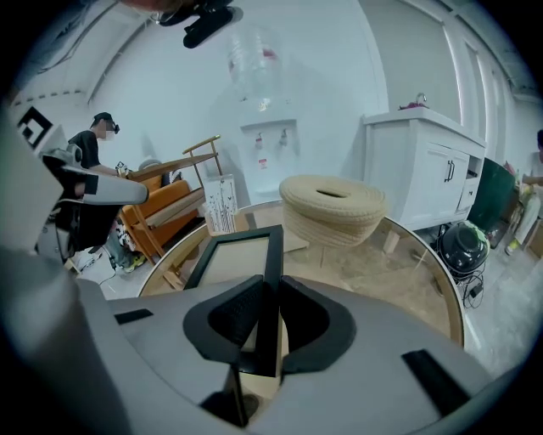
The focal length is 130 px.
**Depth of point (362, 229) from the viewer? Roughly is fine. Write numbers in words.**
Eighteen centimetres

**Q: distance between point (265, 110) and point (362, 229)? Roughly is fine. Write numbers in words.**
Fifty-five centimetres

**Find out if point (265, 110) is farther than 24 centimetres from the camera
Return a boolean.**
True

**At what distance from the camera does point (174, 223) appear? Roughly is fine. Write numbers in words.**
Ninety-eight centimetres

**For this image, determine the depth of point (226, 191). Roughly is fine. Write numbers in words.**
Twenty-eight centimetres

